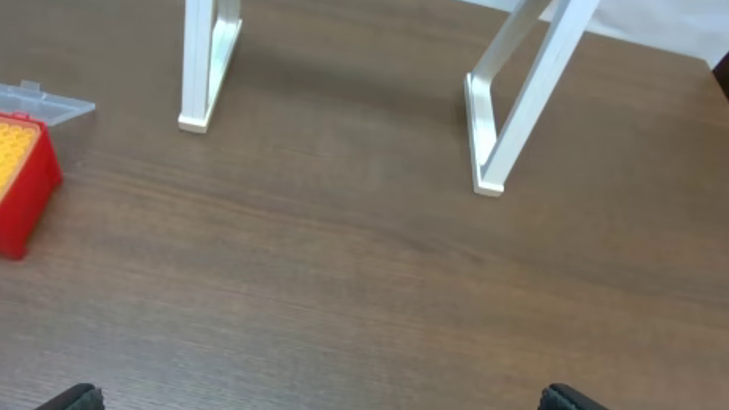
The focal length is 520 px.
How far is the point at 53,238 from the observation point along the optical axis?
0.367 metres

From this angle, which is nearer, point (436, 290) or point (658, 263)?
point (436, 290)

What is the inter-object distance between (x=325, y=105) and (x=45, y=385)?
350mm

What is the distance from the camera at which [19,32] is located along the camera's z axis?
482 millimetres

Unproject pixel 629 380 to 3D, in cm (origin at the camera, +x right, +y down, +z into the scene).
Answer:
(21.1, 14.1, 42.6)

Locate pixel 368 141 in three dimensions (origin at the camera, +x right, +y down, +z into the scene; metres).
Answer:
(0.002, -0.061, 0.513)

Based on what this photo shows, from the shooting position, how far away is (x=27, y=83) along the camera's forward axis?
43.3 centimetres

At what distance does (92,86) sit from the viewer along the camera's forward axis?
1.526 ft

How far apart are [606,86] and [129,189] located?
1.886 feet

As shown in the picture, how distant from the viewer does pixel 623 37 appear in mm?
769

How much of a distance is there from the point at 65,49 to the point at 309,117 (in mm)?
245

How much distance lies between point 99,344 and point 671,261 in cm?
51.0

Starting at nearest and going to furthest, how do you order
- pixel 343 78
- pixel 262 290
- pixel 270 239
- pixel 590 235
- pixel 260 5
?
1. pixel 262 290
2. pixel 270 239
3. pixel 590 235
4. pixel 343 78
5. pixel 260 5

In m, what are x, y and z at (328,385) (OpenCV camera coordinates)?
(-0.026, 0.127, 0.357)

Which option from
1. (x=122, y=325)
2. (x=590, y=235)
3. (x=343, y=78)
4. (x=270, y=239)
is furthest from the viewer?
(x=343, y=78)

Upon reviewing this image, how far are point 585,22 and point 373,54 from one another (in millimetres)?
252

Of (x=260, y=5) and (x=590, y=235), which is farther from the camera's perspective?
(x=260, y=5)

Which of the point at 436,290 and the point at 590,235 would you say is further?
the point at 590,235

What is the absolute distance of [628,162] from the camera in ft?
1.962

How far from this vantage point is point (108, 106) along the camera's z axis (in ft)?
1.496

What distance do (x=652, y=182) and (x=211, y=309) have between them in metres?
0.483

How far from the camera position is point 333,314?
15.41 inches

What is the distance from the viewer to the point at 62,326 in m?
0.331
